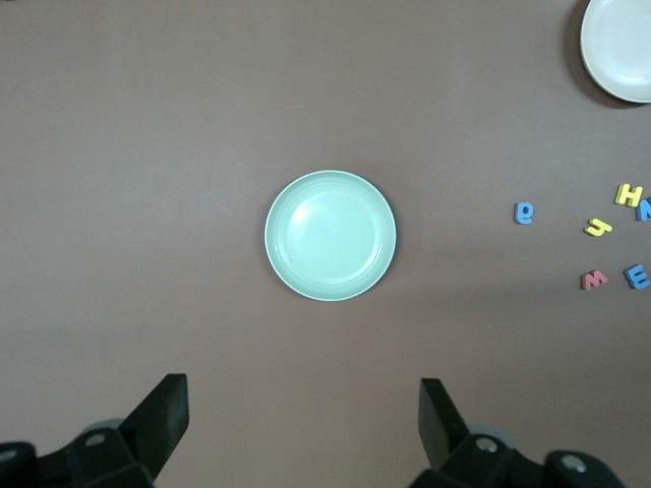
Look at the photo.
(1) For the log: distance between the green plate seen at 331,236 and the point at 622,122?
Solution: ~0.484 m
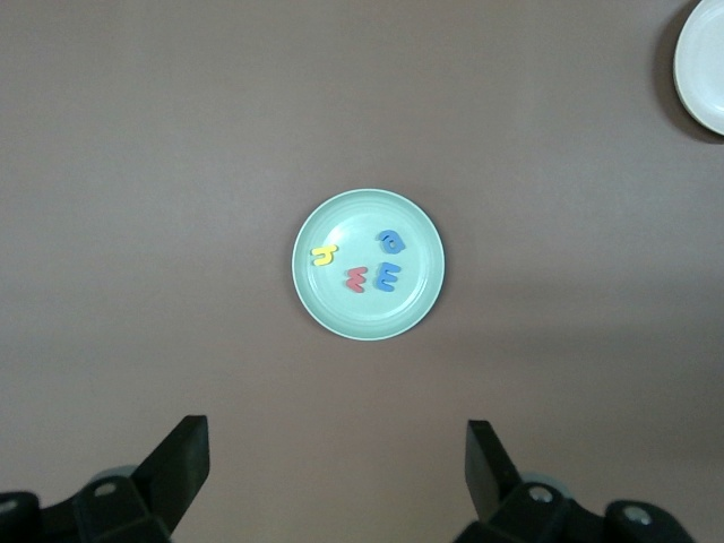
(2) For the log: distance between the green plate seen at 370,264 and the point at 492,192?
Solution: ~0.191 m
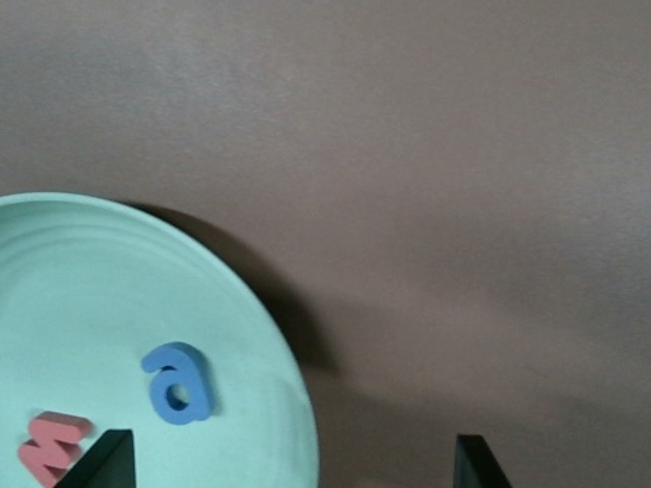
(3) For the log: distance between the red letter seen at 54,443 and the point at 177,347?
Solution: ~0.074 m
